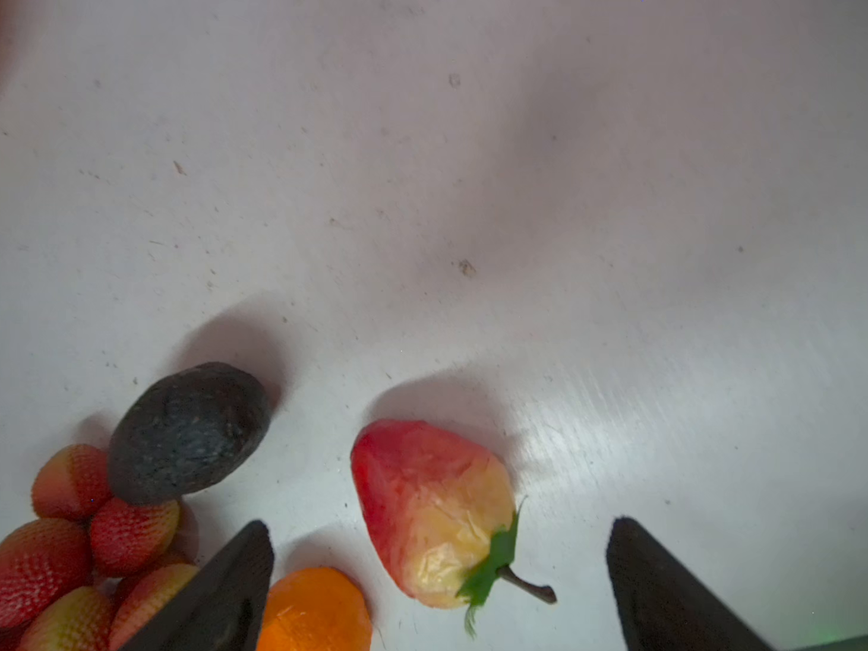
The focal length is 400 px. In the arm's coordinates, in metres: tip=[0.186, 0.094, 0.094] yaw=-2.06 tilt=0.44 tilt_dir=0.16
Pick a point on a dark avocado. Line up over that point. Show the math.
Dark avocado: pixel (189, 431)
Going straight down, the gripper lands at: (482, 412)
Offset right in the picture ≈ -0.111 m
Offset up in the picture ≈ -0.002 m
Picture right, in the arm's axes = (cos(yaw), sin(yaw)) = (cos(-2.06), sin(-2.06)) = (-0.470, -0.883)
Picture up, in the arm's axes = (-sin(yaw), cos(yaw)) = (0.883, -0.470)
Move = offset right · picture right + offset up · picture up = -0.111 · (-0.470, -0.883) + (-0.002) · (0.883, -0.470) = (0.050, 0.099) m
Target = tip + move = (0.186, 0.094) + (0.050, 0.099) = (0.236, 0.193) m
Distance to move = √(0.050² + 0.099²) = 0.111 m
Already lined up (within 0.02 m)? 0.111 ≥ 0.02, so no
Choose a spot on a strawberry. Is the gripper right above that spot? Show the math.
Strawberry: pixel (429, 503)
Going straight down, the gripper lands at: (482, 412)
Offset right in the picture ≈ -0.011 m
Offset up in the picture ≈ -0.015 m
Picture right, in the arm's axes = (cos(yaw), sin(yaw)) = (cos(-2.06), sin(-2.06)) = (-0.470, -0.883)
Picture up, in the arm's axes = (-sin(yaw), cos(yaw)) = (0.883, -0.470)
Move = offset right · picture right + offset up · picture up = -0.011 · (-0.470, -0.883) + (-0.015) · (0.883, -0.470) = (-0.008, 0.017) m
Target = tip + move = (0.186, 0.094) + (-0.008, 0.017) = (0.178, 0.111) m
Distance to move = √((-0.008)² + 0.017²) = 0.019 m
Lined up (within 0.02 m)? 0.019 < 0.02, so yes
